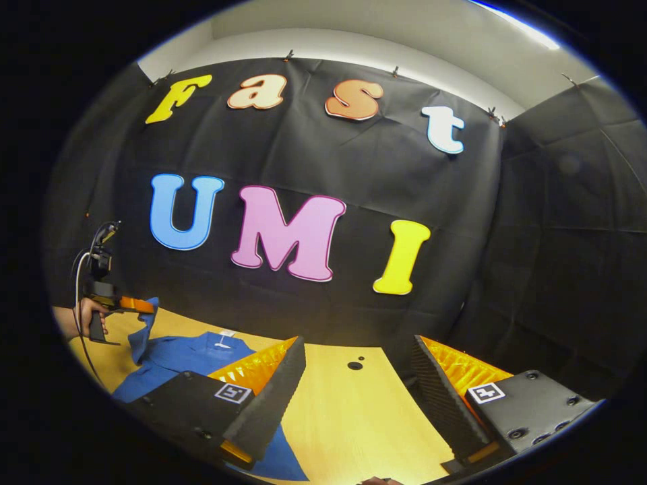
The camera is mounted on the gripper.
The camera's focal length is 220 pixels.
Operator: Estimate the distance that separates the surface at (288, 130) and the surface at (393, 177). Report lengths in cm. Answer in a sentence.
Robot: The real-world distance between the surface at (288, 130) and the surface at (393, 177) is approximately 43.8 cm.
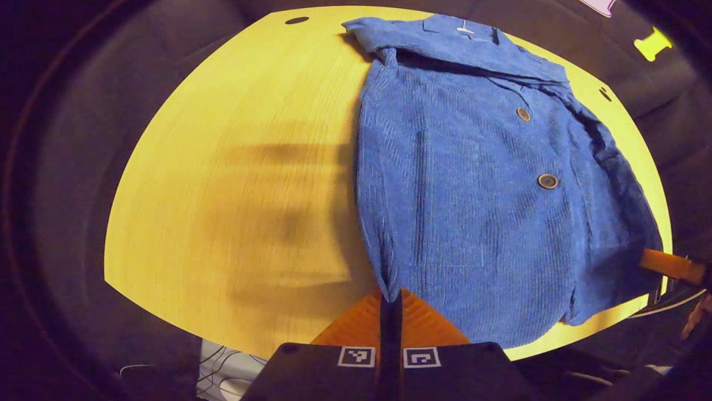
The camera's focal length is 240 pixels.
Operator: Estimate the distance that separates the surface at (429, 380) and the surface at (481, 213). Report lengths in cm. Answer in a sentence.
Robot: The real-world distance between the surface at (429, 380) and the surface at (481, 213) is approximately 16.7 cm.
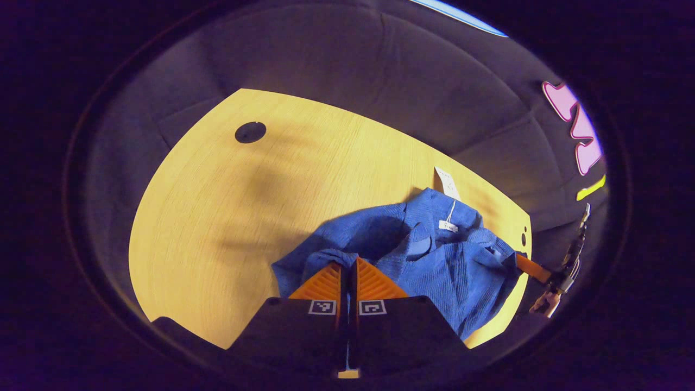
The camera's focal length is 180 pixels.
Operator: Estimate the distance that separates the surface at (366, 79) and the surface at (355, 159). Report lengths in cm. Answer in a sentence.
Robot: The real-world distance between the surface at (366, 79) and the surface at (355, 159) is approximately 16.2 cm.
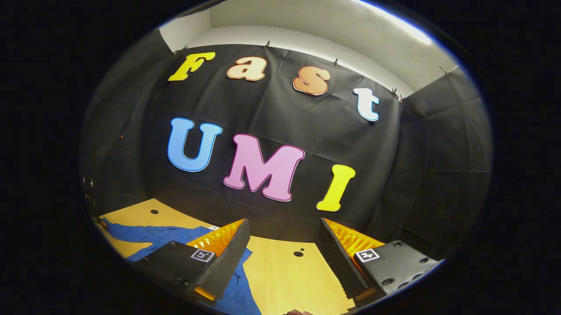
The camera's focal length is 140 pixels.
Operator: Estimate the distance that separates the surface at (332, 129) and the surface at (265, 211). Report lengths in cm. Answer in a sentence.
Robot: The real-world distance between the surface at (332, 129) and the surface at (265, 211) is approximately 63.0 cm.
